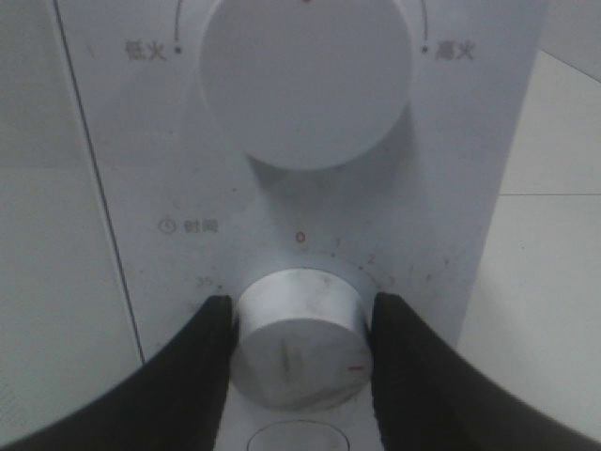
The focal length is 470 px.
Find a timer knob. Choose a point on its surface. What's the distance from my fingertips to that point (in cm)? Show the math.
Where the fingertips would meet: pixel (300, 329), depth ≈ 12.0 cm
Timer knob: pixel (300, 343), depth ≈ 11.2 cm
Ahead = object depth - fingertip depth = 11.2 - 12.0 = -0.8 cm
Right of the fingertips ≈ 0.0 cm
Down from the fingertips ≈ 0.1 cm
Total distance = √(ahead² + right² + down²) = √((-0.8)² + 0.0² + 0.1²) = 0.8 cm
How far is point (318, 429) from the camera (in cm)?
15.9
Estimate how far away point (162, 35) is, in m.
0.09
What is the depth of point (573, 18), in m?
0.73
